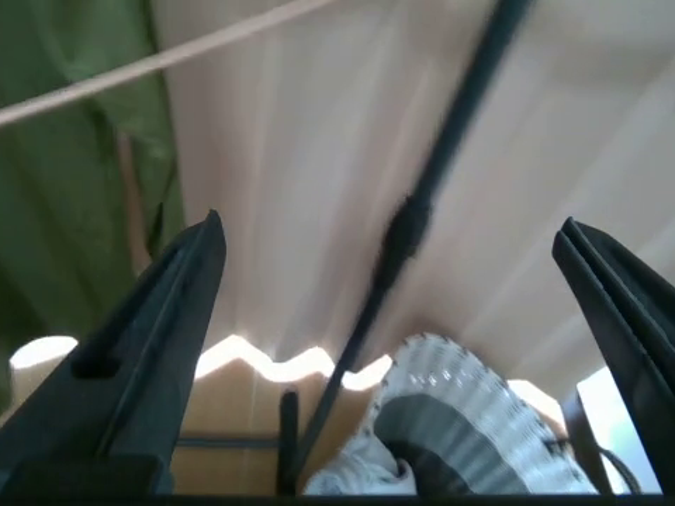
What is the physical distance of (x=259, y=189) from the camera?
2.061ft

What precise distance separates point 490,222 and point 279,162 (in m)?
0.34

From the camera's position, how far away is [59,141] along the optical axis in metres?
0.53

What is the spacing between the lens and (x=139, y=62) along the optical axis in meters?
0.47

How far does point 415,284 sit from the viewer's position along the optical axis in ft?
2.70

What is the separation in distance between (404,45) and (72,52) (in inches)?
13.17

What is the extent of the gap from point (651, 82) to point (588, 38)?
0.12 m

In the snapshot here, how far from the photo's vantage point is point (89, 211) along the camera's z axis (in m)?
0.62

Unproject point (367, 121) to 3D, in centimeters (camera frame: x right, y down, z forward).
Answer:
(3.7, -15.8, 54.5)

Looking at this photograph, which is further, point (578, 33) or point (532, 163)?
point (532, 163)

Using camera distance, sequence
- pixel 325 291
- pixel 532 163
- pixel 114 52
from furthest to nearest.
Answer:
pixel 325 291 > pixel 532 163 > pixel 114 52

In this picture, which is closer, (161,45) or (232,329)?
(161,45)

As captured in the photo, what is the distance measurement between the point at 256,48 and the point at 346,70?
0.318 ft

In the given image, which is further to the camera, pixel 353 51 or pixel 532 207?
pixel 532 207

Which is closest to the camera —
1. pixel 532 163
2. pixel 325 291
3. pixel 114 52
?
pixel 114 52

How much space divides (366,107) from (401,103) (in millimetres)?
41

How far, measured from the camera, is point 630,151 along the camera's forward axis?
60.1 centimetres

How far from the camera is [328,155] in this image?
585 mm

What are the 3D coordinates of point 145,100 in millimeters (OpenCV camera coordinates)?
(-209, -167, 503)

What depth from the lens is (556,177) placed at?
63.6 centimetres

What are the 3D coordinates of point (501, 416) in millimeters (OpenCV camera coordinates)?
(251, 250, 675)

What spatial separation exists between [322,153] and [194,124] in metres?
0.16

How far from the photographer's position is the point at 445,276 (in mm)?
816
